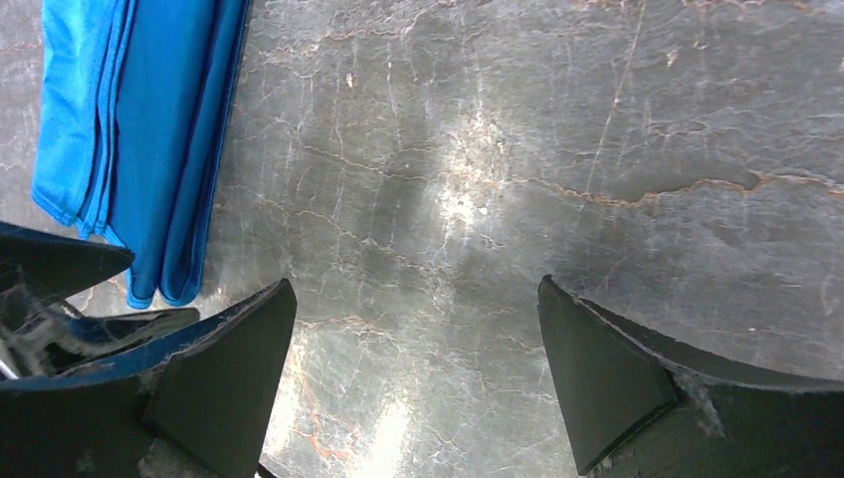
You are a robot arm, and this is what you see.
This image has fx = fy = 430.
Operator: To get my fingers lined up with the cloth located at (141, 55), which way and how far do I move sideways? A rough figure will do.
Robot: About 15 cm left, I think.
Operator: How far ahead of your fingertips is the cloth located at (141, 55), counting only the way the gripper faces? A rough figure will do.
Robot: Roughly 15 cm ahead of the tips.
